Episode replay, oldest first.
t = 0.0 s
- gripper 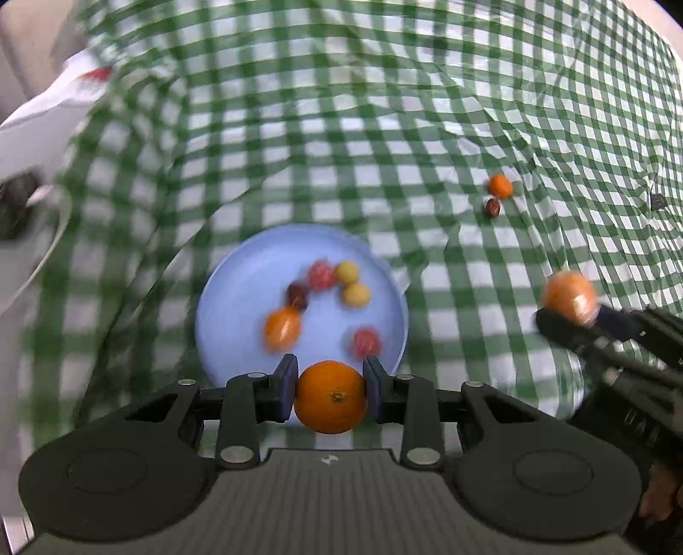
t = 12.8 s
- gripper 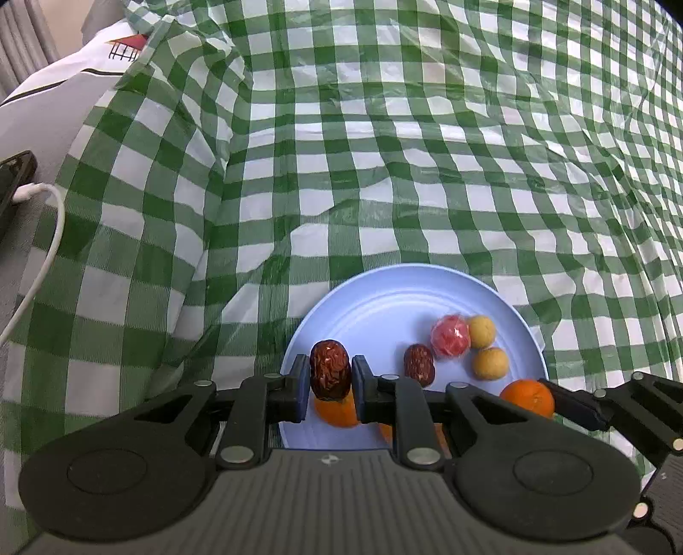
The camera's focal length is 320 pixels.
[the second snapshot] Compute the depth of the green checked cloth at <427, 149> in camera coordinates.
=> 339 millimetres, roughly.
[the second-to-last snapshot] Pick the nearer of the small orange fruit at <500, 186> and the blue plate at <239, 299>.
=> The blue plate.
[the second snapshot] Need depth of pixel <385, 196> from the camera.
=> That's 299 millimetres.
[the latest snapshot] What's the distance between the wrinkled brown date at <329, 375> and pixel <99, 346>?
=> I get 132 millimetres.
